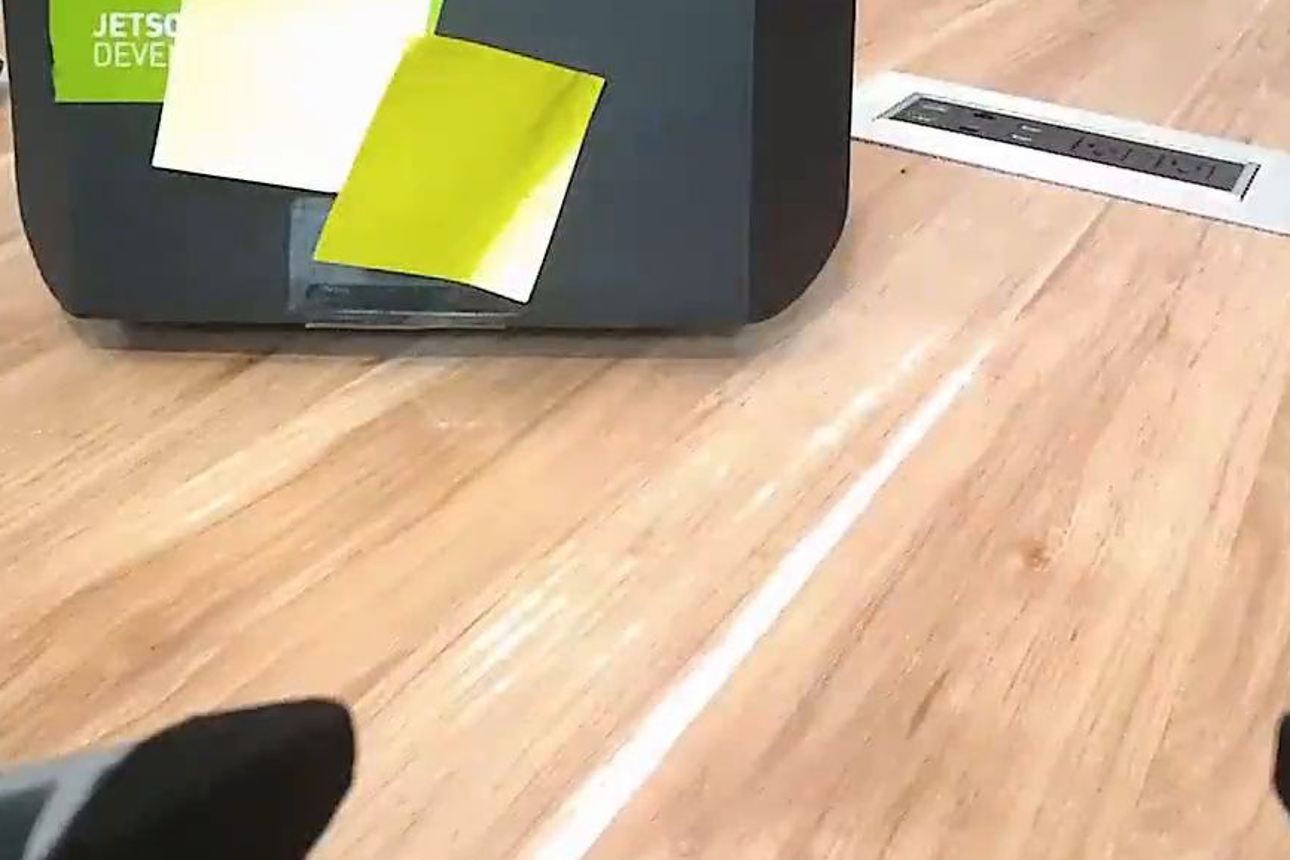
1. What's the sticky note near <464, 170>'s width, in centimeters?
Approx. 6.5 cm
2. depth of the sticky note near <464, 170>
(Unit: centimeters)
Approx. 45.4 cm
